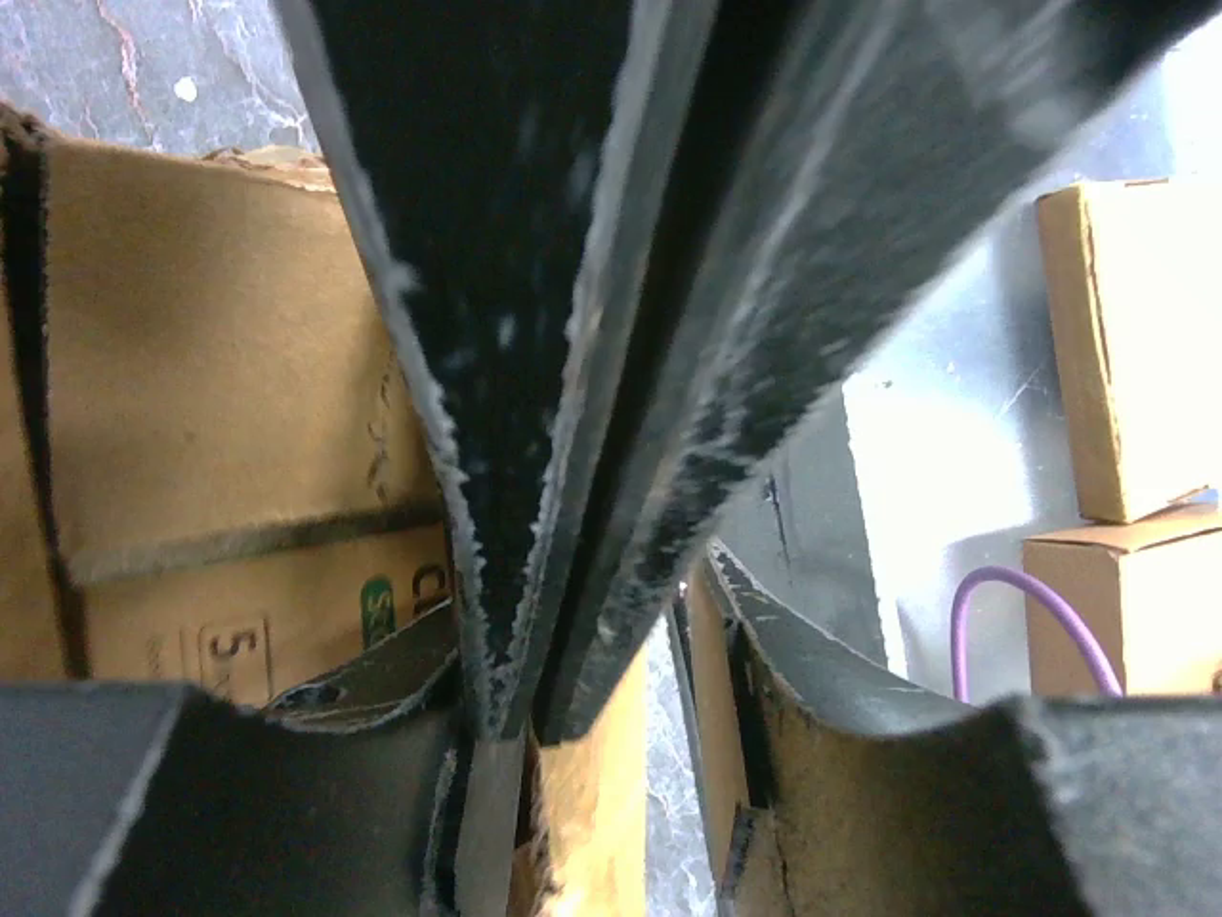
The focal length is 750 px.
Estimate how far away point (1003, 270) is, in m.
0.446
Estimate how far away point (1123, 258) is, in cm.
44.5
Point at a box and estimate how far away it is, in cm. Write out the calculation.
Position in the image: (1131, 247)
Endpoints: (1130, 182), (1130, 520)
Apparent size = 520 − 182 = 338 px
Actual size ≈ 20.5 cm
Distance from the camera = focal length × actual size ÷ apparent size = 750 × 20.5 ÷ 338 = 45.5 cm
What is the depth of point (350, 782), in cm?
4.7
